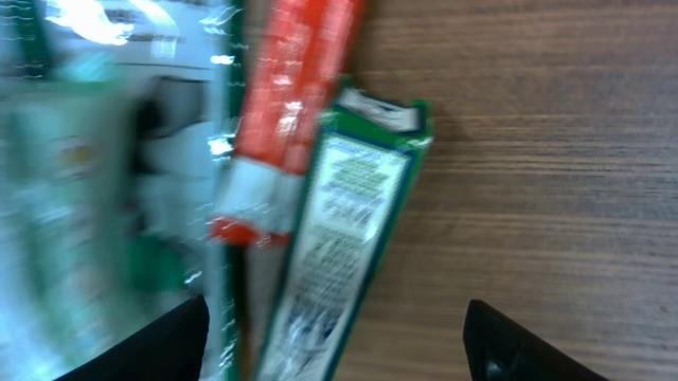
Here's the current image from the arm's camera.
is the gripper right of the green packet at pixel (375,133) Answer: no
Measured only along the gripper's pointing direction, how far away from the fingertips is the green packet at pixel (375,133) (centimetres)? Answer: 2 centimetres.
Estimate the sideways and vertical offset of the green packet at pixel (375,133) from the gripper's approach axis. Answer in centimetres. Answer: 1 centimetre right / 5 centimetres up.
